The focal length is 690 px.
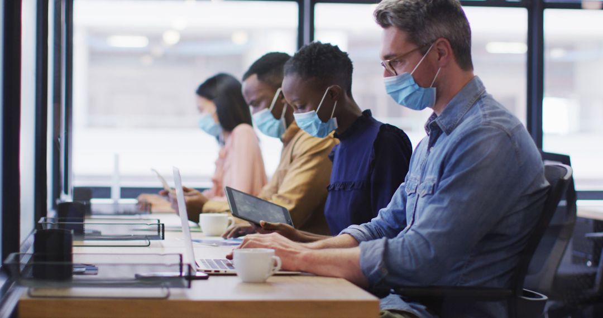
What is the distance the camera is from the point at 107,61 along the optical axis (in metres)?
4.72

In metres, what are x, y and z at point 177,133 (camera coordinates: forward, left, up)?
(4.75, 0.86, 0.18)

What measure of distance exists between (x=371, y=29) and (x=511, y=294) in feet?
11.7

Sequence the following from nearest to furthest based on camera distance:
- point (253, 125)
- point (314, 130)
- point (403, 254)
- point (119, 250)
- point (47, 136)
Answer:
point (403, 254)
point (119, 250)
point (314, 130)
point (47, 136)
point (253, 125)

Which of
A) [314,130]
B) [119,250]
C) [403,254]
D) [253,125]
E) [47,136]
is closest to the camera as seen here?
[403,254]

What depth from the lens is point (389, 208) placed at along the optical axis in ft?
6.39

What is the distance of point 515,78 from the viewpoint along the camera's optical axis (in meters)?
4.91

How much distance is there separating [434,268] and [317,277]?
0.83 ft

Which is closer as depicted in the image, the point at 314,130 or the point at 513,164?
the point at 513,164

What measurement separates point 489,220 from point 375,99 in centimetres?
334

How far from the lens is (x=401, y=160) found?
2.17 m

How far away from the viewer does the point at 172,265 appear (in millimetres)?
1338

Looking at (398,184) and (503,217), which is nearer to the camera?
(503,217)

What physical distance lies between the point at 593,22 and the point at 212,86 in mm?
2827

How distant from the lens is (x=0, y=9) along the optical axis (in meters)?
1.98

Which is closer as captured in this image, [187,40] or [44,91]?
[44,91]

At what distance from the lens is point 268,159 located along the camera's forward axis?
476 cm

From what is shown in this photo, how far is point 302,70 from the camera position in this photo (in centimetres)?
251

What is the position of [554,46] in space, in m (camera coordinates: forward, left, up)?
(4.95, -1.82, 0.81)

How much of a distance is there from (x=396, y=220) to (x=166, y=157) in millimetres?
3076

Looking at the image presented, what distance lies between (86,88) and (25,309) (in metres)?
3.76

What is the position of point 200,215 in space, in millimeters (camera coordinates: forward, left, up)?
(2590, 379, -211)

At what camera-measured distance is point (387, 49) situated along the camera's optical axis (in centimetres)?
182
